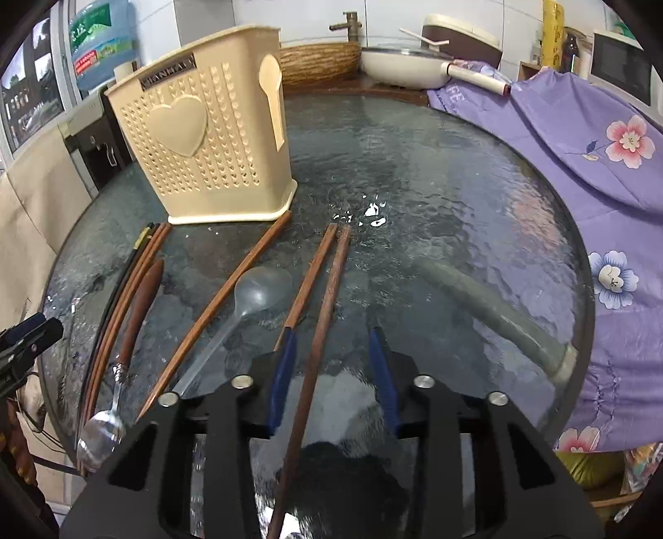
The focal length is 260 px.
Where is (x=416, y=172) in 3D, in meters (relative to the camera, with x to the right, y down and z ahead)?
(0.093, -0.105, 0.256)

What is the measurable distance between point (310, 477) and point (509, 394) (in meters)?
0.118

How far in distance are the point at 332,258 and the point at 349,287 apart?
0.027m

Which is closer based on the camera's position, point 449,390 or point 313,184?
point 449,390

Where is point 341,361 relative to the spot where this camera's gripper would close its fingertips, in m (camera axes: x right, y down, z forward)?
(0.004, 0.015, 0.004)

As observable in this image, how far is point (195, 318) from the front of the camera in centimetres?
15.4

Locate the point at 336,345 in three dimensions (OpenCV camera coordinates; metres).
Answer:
(0.003, 0.044, 0.139)

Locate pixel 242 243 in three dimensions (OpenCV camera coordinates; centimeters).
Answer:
(-7.2, -2.0, 19.8)

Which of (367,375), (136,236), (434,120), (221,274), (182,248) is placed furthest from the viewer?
(434,120)

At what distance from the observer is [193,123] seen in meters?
0.141

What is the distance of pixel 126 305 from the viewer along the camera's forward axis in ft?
0.514

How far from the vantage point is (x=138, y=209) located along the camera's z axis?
0.858 feet

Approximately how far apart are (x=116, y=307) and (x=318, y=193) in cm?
21.1

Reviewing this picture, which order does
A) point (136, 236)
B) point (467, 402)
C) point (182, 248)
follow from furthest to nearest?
point (136, 236) > point (182, 248) > point (467, 402)

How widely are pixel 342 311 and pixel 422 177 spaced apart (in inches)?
7.03

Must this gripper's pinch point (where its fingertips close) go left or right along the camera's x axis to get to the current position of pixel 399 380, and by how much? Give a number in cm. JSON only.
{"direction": "right", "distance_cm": 2.2}

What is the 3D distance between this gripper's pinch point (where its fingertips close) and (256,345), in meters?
0.048

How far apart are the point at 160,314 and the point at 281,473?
0.452 ft

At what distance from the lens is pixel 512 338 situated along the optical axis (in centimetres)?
12.9

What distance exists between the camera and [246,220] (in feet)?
0.696

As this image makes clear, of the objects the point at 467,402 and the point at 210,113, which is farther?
the point at 210,113

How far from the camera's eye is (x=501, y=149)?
31.0 cm

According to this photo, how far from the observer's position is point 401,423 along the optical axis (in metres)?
0.063

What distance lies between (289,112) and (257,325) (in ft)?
1.497

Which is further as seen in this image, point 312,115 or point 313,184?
point 312,115

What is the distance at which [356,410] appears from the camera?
0.377 feet

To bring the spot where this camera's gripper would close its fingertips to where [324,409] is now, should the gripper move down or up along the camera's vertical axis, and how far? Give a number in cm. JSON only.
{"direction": "down", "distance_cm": 3.6}
